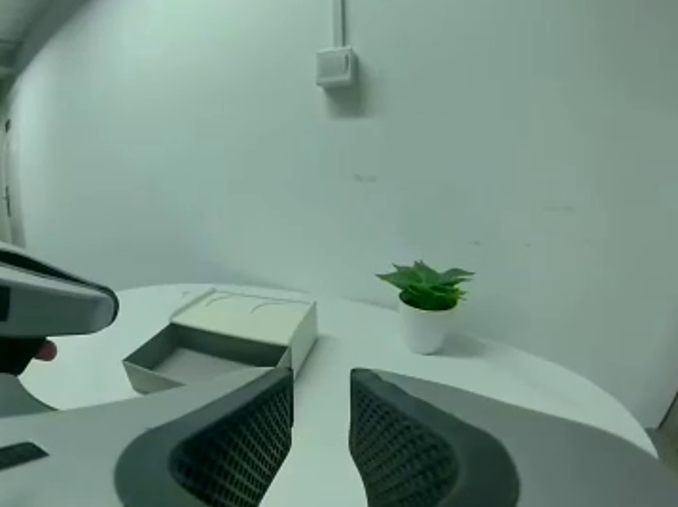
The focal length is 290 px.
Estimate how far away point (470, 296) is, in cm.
62.5
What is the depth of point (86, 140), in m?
1.162
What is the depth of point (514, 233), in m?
0.567
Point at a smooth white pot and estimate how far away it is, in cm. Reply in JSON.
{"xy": [425, 330], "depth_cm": 48.3}
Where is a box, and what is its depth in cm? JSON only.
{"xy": [224, 332], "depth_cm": 46.0}
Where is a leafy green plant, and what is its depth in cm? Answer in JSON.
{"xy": [425, 288], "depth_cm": 48.5}
